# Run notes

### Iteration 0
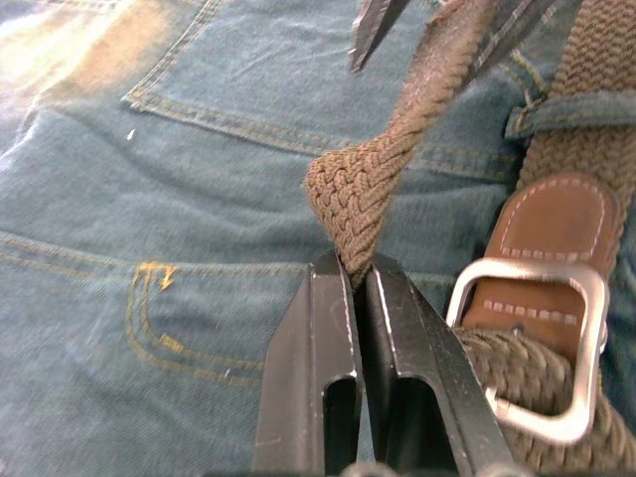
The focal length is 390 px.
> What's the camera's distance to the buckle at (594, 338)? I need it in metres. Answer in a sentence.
It's 0.097 m away.
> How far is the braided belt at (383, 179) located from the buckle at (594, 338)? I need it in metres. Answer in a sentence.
I'd say 0.070 m.

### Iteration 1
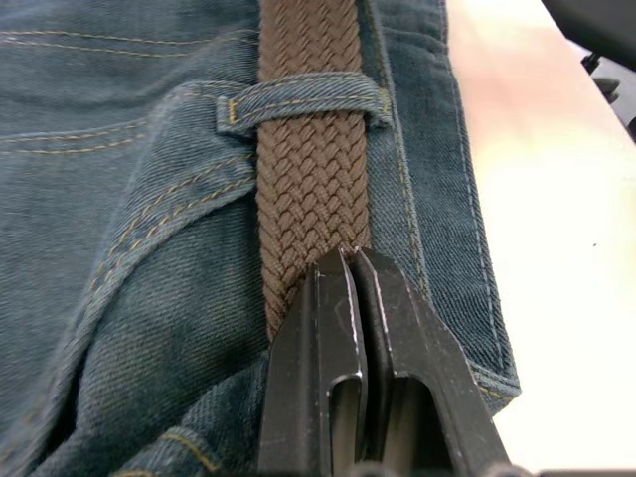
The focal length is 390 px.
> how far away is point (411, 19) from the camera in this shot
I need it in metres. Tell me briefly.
Around 0.152 m.
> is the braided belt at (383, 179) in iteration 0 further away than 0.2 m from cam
No
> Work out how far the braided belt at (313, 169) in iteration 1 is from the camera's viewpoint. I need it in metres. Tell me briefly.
Somewhere near 0.099 m.
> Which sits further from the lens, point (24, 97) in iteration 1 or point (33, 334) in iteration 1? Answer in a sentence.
Point (24, 97) in iteration 1 is the more distant one.
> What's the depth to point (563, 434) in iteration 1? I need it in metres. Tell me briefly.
0.093 m.
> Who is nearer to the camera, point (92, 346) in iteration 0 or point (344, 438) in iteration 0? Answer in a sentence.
Point (344, 438) in iteration 0 is nearer.
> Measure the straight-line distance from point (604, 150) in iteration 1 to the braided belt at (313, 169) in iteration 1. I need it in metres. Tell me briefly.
approx 0.118 m
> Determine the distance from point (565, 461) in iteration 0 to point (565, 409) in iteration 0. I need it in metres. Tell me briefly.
Best guess: 0.012 m.
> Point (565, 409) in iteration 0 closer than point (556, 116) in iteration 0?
Yes
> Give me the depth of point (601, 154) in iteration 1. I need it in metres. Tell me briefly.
0.142 m.
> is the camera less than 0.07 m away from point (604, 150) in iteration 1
No
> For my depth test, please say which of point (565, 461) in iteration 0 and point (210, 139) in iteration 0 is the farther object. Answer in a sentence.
The farther one is point (210, 139) in iteration 0.
